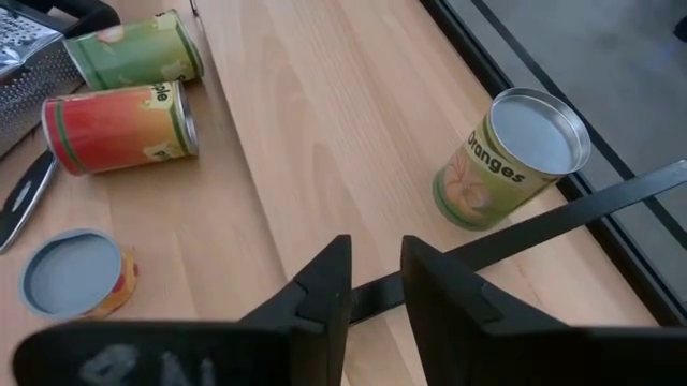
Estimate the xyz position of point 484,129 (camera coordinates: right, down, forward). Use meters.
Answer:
(0.093, -0.042, 0.229)

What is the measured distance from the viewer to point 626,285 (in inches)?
13.45

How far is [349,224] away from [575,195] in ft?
0.853

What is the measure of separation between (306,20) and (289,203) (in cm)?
21.7

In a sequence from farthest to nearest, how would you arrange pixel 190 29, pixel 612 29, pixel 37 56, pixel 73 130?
pixel 612 29
pixel 190 29
pixel 37 56
pixel 73 130

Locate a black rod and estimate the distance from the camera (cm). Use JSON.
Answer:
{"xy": [559, 212], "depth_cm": 15.3}

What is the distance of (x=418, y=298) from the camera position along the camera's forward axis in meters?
0.088

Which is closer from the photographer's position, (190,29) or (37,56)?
(37,56)

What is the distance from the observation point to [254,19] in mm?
368

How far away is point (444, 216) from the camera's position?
0.296 m

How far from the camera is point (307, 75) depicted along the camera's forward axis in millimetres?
343

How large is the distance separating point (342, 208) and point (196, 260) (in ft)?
0.432

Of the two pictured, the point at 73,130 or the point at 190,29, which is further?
the point at 190,29

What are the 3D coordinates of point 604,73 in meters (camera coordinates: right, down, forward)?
(1.245, -0.570, 1.643)

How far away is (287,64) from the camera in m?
0.345

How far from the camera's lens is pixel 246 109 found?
1.034 feet

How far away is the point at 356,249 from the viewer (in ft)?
0.893

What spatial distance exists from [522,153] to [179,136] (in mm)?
261
